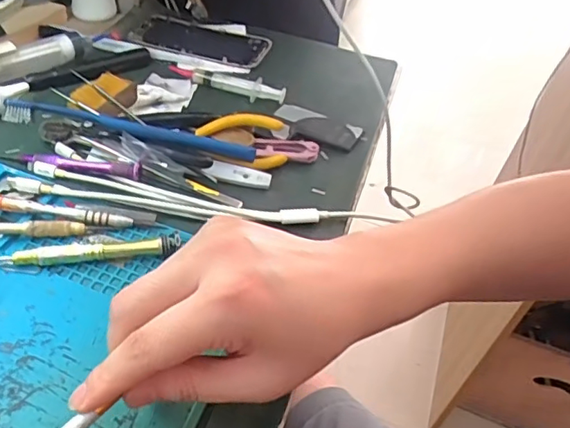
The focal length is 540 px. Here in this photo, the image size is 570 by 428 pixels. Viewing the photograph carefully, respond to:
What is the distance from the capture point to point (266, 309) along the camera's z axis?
222 millimetres

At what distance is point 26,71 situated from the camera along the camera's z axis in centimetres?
45.6

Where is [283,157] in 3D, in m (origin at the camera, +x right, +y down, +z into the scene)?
(-0.003, -0.044, 0.431)

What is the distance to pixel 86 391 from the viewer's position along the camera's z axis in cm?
22.6

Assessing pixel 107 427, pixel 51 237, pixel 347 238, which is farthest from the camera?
pixel 51 237

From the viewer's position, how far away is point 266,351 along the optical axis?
22.9 cm

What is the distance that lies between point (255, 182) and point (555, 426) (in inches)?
38.81

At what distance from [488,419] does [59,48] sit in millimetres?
1088

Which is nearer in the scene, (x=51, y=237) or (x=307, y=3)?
(x=51, y=237)

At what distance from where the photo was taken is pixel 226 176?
409mm

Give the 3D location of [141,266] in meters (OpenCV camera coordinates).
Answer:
(-0.091, 0.033, 0.333)

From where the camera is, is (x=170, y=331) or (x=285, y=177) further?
(x=285, y=177)

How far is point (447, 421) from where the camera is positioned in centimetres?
115.3

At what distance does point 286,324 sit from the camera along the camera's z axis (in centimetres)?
22.7

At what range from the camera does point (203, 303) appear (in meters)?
0.217

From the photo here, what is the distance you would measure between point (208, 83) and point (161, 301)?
12.94 inches

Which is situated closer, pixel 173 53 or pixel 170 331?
pixel 170 331

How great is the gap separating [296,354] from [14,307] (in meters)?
0.171

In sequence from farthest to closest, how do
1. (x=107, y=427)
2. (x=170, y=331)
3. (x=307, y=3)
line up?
(x=307, y=3) > (x=107, y=427) > (x=170, y=331)

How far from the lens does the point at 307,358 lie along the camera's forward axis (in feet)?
0.777

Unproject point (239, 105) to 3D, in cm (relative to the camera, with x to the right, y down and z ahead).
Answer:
(-4.3, -9.9, 49.9)

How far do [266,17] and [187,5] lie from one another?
123 millimetres

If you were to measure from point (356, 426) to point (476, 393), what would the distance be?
0.636m
